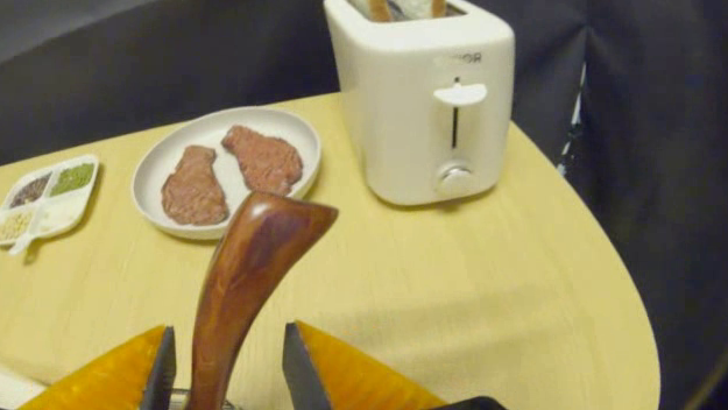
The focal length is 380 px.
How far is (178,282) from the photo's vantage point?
0.895 feet

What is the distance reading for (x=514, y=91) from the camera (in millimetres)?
690

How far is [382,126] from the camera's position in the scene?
266mm

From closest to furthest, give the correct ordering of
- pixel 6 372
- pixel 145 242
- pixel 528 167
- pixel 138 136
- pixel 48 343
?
pixel 6 372
pixel 48 343
pixel 145 242
pixel 528 167
pixel 138 136

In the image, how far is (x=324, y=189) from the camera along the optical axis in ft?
1.144

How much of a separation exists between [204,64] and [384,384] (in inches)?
21.93

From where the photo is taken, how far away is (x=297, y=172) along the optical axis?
1.147ft

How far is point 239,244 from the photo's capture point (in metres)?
0.099

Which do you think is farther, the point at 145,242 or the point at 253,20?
the point at 253,20

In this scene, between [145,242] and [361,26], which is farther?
[145,242]

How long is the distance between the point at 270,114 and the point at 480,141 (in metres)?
0.240

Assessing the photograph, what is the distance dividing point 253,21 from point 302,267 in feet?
1.391

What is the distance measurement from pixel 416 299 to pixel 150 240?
243mm

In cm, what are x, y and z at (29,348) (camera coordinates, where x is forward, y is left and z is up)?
(20.4, 27.0, -15.6)

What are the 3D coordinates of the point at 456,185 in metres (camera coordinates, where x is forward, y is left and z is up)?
(0.297, -0.076, 0.016)

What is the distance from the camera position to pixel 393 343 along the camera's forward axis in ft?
0.777

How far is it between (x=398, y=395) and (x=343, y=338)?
147mm

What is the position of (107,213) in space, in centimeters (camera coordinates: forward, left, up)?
(33.3, 27.2, -1.4)

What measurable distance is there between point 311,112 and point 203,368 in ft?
1.290

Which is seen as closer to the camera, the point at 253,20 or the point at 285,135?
the point at 285,135

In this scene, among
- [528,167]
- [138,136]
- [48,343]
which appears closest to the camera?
[48,343]

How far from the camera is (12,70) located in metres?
0.377

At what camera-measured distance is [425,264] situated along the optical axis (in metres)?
0.283
